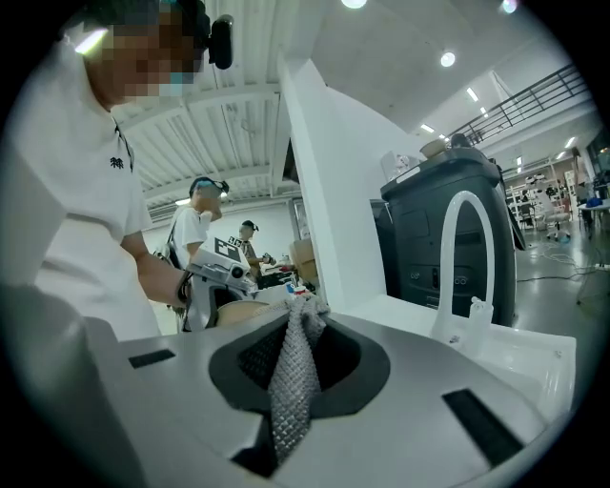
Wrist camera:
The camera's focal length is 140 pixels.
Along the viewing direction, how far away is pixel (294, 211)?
roughly 260 cm
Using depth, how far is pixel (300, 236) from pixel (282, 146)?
roughly 154 cm
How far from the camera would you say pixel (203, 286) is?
roughly 15 cm
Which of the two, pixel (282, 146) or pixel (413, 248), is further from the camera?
pixel (282, 146)
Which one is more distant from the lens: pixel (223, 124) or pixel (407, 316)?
pixel (223, 124)
